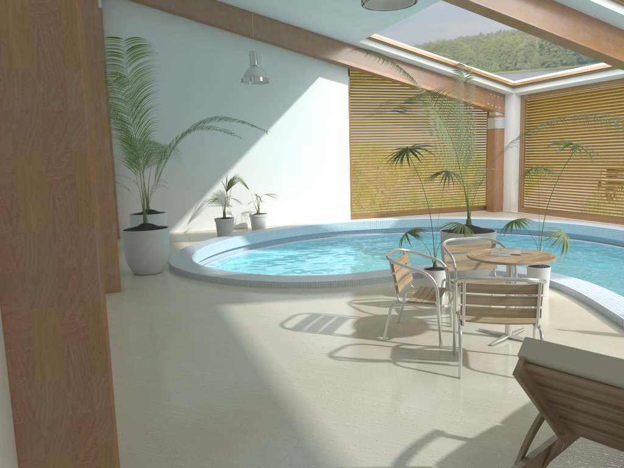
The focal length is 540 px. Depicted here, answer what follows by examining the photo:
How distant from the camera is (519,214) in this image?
13.8m

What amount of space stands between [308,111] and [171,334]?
28.5 ft

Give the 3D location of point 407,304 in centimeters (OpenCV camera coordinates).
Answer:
(79, 59, 450)

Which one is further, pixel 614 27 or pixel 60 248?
pixel 614 27

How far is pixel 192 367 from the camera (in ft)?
13.7

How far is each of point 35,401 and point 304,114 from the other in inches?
449

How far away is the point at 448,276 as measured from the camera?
490 cm

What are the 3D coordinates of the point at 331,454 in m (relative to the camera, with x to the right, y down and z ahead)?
(0.11, 1.18, 2.88)

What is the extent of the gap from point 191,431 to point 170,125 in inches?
374

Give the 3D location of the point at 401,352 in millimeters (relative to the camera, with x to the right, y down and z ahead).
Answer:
(723, 953, 4346)

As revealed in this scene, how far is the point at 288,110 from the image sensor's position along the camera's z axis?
12.5 meters

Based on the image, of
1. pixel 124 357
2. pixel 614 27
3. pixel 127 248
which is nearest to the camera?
pixel 124 357

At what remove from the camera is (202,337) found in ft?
16.0

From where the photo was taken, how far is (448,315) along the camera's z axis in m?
5.29

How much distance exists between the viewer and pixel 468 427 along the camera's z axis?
123 inches

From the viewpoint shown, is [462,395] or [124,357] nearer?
[462,395]

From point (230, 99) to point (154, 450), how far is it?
10036 millimetres

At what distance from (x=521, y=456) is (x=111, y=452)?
159 cm

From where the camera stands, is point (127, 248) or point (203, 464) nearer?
point (203, 464)

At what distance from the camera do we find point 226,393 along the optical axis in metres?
3.68

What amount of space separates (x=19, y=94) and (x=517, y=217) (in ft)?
42.0

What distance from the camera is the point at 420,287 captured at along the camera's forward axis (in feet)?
16.2

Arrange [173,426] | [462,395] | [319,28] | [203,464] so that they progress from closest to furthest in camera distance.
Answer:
[203,464] → [173,426] → [462,395] → [319,28]
